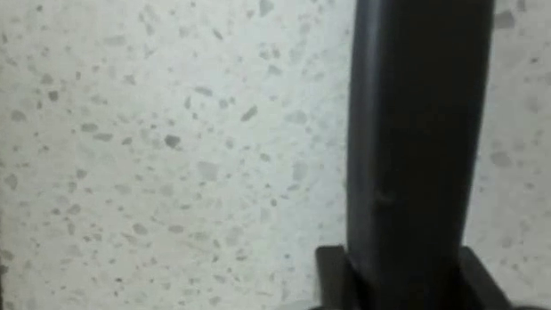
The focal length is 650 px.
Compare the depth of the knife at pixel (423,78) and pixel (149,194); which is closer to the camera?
knife at pixel (423,78)

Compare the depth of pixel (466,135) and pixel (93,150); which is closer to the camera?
pixel (466,135)

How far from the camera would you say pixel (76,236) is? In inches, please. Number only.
7.3

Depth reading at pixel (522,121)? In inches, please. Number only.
6.5

